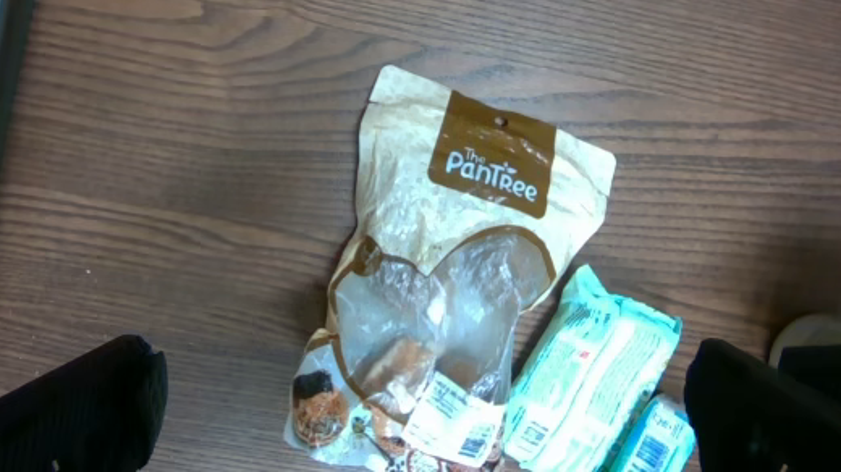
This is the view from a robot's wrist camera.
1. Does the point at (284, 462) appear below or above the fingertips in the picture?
below
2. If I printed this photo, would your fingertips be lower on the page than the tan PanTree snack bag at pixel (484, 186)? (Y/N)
Y
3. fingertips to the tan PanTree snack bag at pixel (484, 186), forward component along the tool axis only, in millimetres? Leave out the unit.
185
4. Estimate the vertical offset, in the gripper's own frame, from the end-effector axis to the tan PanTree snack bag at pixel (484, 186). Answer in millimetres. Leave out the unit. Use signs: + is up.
-56
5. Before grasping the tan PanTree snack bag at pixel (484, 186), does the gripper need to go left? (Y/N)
N
